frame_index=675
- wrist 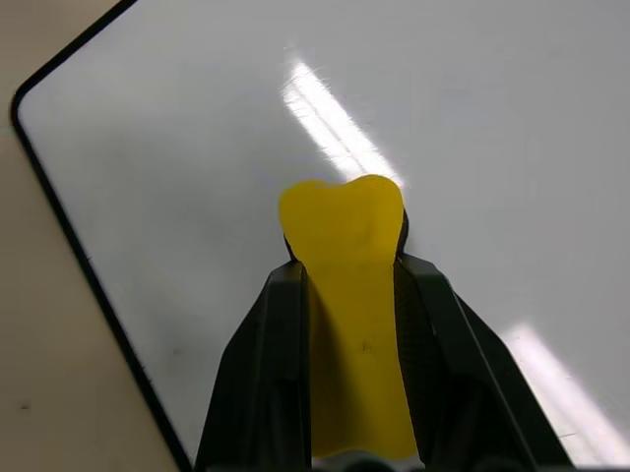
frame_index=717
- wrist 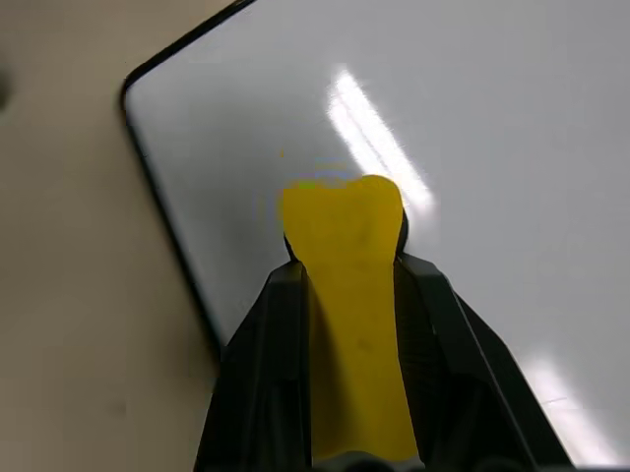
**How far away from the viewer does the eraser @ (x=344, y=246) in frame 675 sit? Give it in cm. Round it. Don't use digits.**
Nine centimetres

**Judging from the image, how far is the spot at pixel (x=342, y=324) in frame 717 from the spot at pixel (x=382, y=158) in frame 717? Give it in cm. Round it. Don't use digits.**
Five centimetres

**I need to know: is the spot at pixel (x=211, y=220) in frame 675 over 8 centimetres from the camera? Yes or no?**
Yes

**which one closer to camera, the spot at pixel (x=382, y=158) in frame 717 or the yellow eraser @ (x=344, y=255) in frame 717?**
The yellow eraser @ (x=344, y=255) in frame 717

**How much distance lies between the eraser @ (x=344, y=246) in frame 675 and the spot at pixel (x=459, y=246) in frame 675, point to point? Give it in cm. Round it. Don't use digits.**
Four centimetres

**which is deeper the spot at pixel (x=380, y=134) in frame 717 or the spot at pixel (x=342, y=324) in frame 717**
The spot at pixel (x=380, y=134) in frame 717

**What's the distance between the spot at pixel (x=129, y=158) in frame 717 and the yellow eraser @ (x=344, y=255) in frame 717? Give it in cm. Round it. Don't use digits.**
Nine centimetres

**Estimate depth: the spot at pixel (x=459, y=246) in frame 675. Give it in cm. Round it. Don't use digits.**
Eleven centimetres

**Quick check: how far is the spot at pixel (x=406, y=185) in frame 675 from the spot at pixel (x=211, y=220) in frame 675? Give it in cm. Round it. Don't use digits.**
Six centimetres

